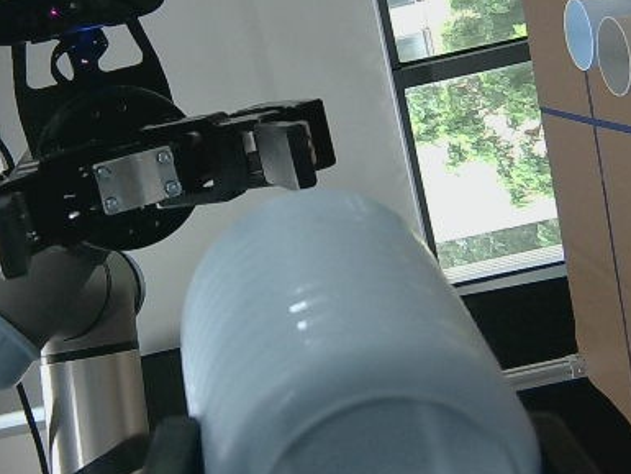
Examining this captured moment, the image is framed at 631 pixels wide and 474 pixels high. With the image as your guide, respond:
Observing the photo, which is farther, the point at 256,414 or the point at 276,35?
the point at 276,35

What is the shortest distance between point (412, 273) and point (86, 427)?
17.98 inches

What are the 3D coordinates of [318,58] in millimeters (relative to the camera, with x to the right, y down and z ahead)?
(10, -552, 2307)

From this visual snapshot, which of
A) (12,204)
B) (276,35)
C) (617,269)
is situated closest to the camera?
(12,204)

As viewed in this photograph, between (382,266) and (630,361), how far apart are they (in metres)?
1.134

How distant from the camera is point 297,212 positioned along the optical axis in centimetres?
17.6

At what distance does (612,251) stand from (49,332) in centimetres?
88.8

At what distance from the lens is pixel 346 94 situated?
233.6cm

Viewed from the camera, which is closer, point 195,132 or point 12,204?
point 12,204

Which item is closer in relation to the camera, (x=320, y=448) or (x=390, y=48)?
(x=320, y=448)

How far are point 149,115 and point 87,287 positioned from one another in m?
0.232

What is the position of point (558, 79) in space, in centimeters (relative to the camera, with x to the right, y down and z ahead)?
(37.8, -24.5, 116.8)

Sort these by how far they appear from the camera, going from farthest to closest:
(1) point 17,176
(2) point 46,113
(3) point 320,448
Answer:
(2) point 46,113, (1) point 17,176, (3) point 320,448

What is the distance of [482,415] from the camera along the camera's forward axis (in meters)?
0.121

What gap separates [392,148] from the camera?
2.378 metres

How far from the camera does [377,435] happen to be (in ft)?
0.392

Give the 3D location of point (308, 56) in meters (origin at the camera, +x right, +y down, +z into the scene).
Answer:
(-0.020, -0.557, 2.305)

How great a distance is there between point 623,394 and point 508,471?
1.234 meters

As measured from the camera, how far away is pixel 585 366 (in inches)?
56.39

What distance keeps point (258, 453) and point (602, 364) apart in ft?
4.338

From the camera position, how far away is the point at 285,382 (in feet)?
0.392

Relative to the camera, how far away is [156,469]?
0.439 ft

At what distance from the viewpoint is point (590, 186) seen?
114.7 centimetres
